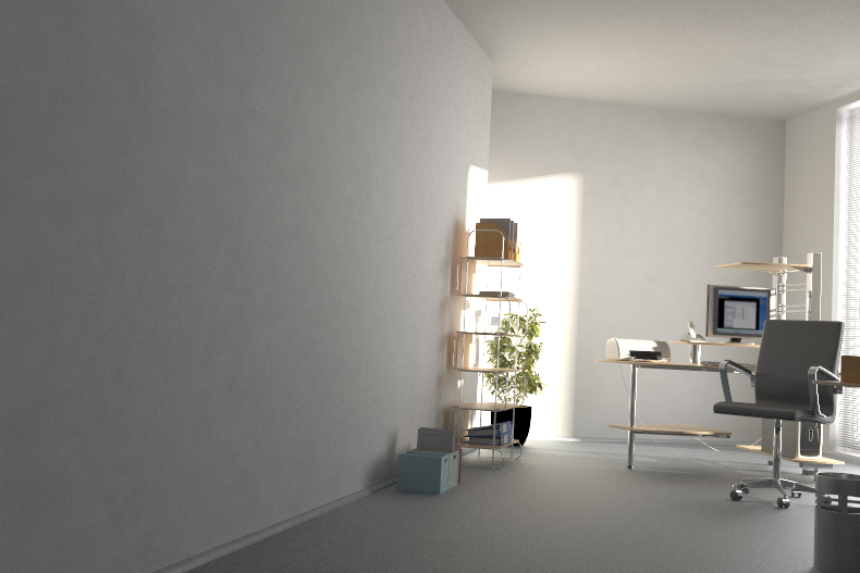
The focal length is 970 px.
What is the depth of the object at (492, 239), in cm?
665.5
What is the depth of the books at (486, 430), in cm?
661.0
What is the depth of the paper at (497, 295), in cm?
678.0
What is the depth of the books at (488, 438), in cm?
660.3
